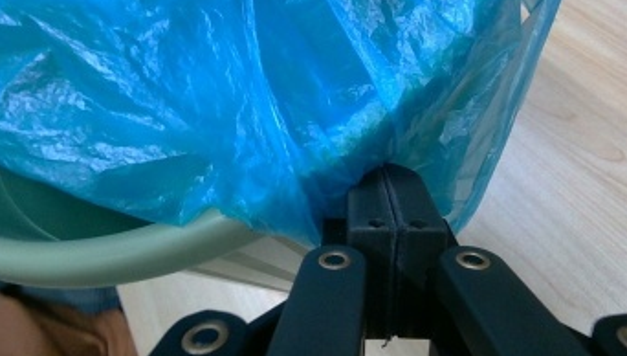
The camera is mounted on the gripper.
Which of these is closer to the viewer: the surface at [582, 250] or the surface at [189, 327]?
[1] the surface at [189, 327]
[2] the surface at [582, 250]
1

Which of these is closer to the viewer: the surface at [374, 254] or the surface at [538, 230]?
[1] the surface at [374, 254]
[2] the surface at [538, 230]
1

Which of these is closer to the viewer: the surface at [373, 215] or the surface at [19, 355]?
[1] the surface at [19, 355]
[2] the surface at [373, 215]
2

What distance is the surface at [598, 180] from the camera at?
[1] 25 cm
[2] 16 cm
1

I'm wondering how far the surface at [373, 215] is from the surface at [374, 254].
1 cm

